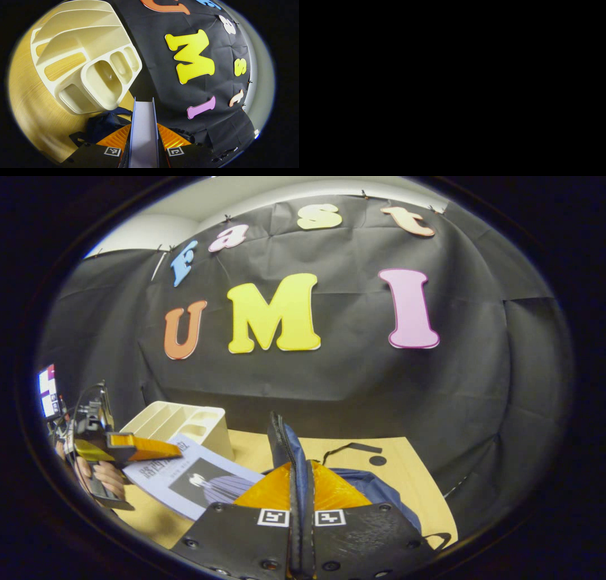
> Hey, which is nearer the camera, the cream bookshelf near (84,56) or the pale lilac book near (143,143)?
the pale lilac book
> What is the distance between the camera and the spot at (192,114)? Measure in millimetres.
649 mm
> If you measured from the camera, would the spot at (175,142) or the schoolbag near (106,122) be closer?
the spot at (175,142)
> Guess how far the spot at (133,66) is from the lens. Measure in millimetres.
286 mm
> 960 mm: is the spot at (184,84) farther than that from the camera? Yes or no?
no
